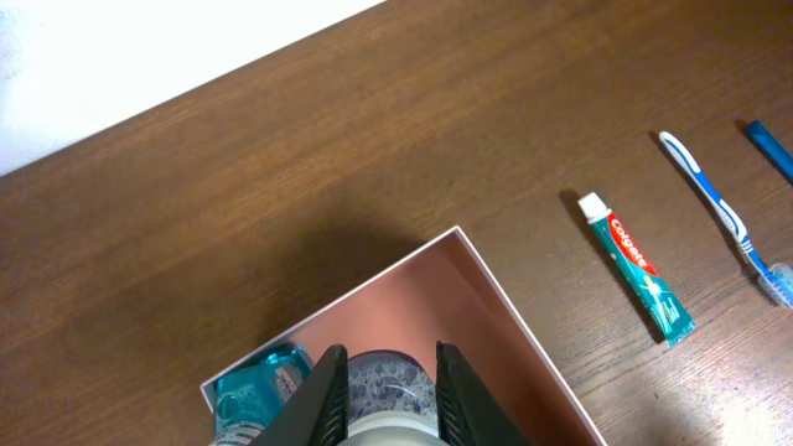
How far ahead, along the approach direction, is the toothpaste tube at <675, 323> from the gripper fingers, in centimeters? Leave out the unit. 19.8
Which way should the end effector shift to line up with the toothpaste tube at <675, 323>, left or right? right
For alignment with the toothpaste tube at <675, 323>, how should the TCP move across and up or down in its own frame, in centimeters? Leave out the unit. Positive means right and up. 23.8, -15.4
